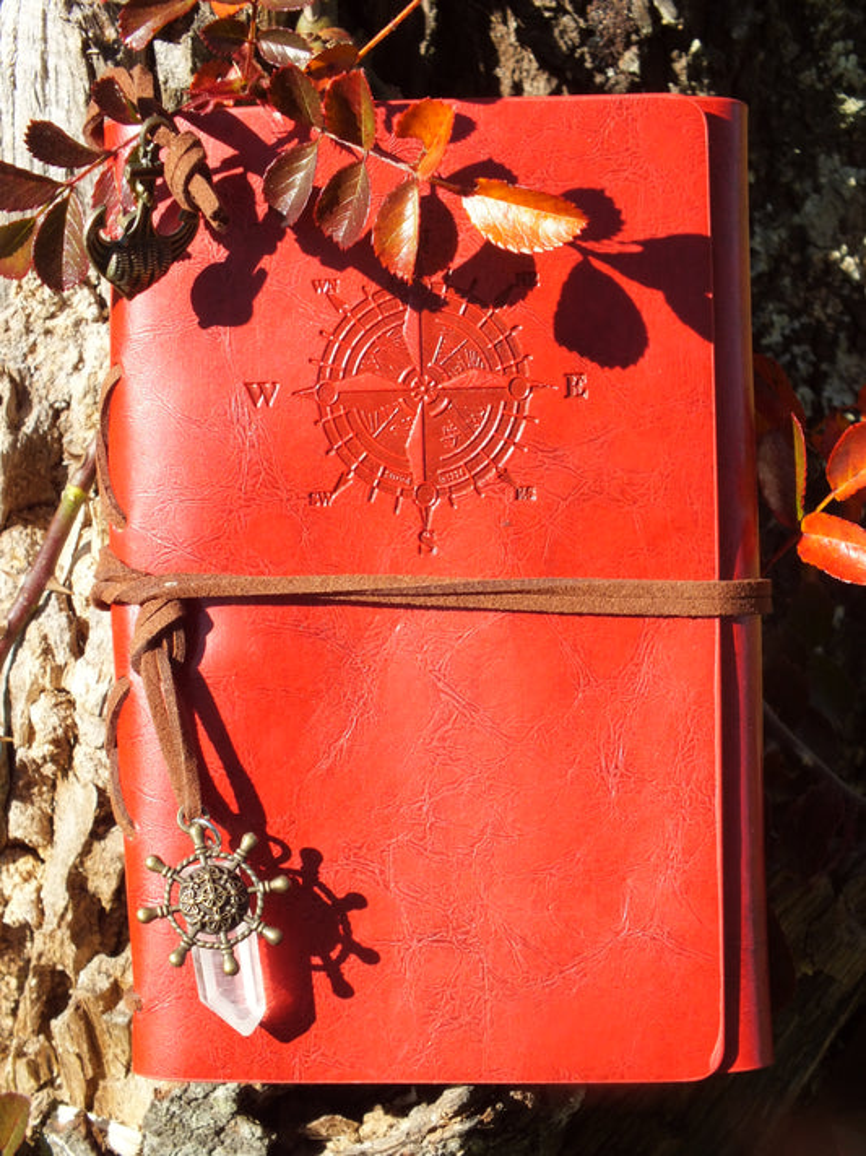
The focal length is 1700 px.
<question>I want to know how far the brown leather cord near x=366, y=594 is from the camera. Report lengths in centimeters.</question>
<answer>31.9</answer>
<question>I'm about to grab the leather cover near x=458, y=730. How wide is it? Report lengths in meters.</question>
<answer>0.120</answer>
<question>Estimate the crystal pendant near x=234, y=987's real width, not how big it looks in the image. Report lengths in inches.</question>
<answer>0.5</answer>
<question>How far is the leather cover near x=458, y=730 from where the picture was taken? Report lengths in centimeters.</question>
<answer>32.1</answer>
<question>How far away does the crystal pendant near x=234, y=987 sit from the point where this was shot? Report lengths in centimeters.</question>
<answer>32.0</answer>
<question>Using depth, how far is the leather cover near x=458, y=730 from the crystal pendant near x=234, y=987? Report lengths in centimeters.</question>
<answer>6.4</answer>
